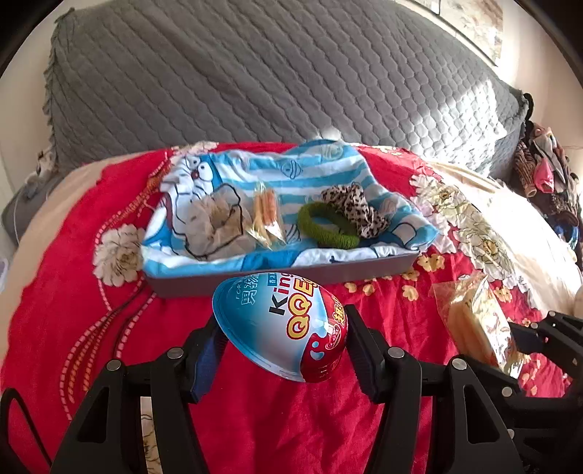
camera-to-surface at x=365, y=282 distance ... 0.248 m.
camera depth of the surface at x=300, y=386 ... 0.169 m.
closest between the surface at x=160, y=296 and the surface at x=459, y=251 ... The surface at x=160, y=296.
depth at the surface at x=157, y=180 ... 0.335 m.
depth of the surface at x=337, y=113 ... 0.539 m.
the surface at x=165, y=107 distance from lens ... 0.422 m.
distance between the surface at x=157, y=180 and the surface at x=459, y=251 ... 0.518 m.
